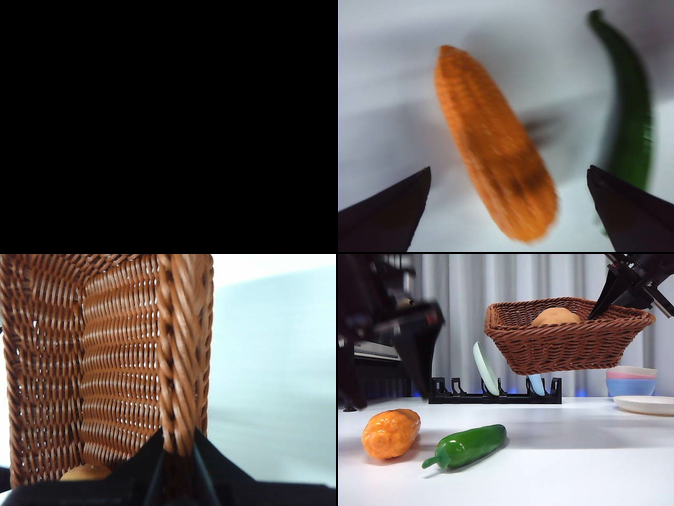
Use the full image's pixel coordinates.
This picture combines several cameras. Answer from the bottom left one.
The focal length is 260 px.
Between the surface at (44, 463) and the basket at (173, 371), the one closer to the camera is the basket at (173, 371).
The z-distance from the camera to the surface at (61, 421) is 24cm.
Measured from the camera, the farther of the surface at (264, 445) and the surface at (226, 310) is the surface at (226, 310).
From the viewpoint of this photo, the surface at (41, 261) is 22cm away.
The z-distance from the camera to the surface at (48, 279) is 23cm.
The surface at (31, 312) has a depth from the camera of 22cm.
